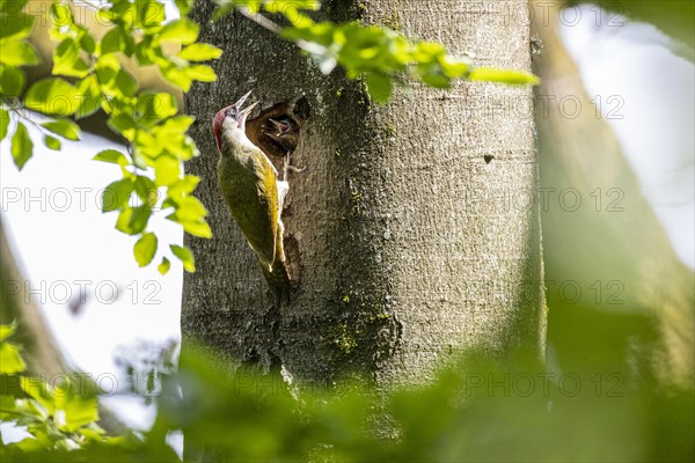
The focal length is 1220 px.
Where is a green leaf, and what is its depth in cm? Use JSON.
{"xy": [503, 75], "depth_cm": 120.9}
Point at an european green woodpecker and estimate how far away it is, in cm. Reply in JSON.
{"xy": [254, 193], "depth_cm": 172.7}
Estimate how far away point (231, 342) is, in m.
1.65
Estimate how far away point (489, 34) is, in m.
1.64
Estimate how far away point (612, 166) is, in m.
2.05
